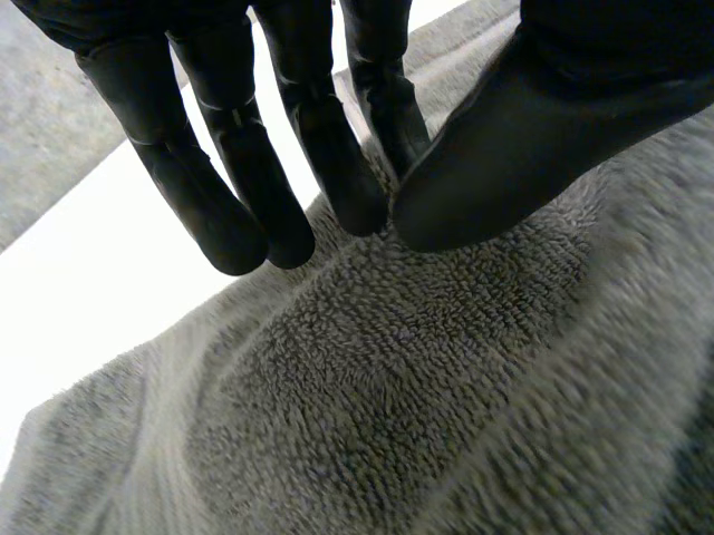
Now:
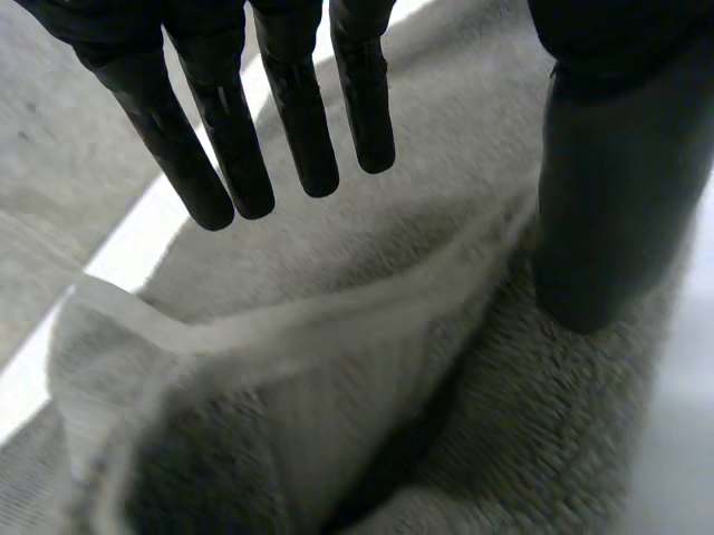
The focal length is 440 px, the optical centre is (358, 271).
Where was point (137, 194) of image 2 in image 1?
[86, 168]
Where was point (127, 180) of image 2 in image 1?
[74, 148]
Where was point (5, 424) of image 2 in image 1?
out of view
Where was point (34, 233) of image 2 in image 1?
out of view
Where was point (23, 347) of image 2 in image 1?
out of view
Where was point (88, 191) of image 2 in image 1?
[20, 154]
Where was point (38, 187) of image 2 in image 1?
out of view
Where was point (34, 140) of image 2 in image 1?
out of view
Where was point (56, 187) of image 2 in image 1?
out of view
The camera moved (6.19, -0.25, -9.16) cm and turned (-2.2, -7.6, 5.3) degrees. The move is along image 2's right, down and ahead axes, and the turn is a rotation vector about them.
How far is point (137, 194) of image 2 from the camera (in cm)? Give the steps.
In image 1: (86, 168)
Lens distortion: small
Corrected for the turn = (86, 168) rotated by (2.2, 7.6, -5.3) degrees = (151, 179)
Disparity in y = 179 - 194 = -15 px
Pixels from centre = 179 - 271 = -92 px
Depth = (focal length × move down - pixels from centre × move ahead) / disparity = (440 × (-0.25) - (-92) × (-9.16)) / (-15) = (-110 - 842.72) / (-15) = -952.72 / (-15) = 63.5 cm
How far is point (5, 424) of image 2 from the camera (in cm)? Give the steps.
In image 1: out of view, so can't triangulate
Depth ≈ 41.2 cm
